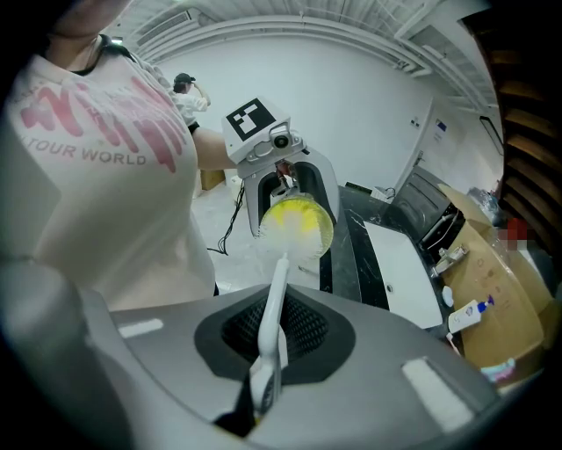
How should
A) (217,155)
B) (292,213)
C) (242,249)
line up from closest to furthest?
(292,213), (217,155), (242,249)

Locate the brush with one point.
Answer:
[270, 316]

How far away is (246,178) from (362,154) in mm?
2343

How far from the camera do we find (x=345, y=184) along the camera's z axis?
84.80 inches

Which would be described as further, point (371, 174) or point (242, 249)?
point (371, 174)

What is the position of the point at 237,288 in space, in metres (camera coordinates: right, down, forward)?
(-0.366, 0.569, 1.000)

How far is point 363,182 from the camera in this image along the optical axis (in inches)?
80.45

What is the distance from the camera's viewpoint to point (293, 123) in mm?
1794

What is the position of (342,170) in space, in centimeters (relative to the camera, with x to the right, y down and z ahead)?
(103.1, -83.2, 203.3)

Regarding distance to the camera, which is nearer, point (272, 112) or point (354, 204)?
point (272, 112)

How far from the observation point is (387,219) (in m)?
0.562

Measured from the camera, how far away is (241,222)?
1532 mm

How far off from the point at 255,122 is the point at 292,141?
5.4 cm

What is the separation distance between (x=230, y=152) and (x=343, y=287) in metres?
0.430

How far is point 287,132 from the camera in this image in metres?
0.144

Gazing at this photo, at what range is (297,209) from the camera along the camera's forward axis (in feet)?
0.441

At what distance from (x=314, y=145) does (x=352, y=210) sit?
1.804 metres

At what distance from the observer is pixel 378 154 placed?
5.676 feet
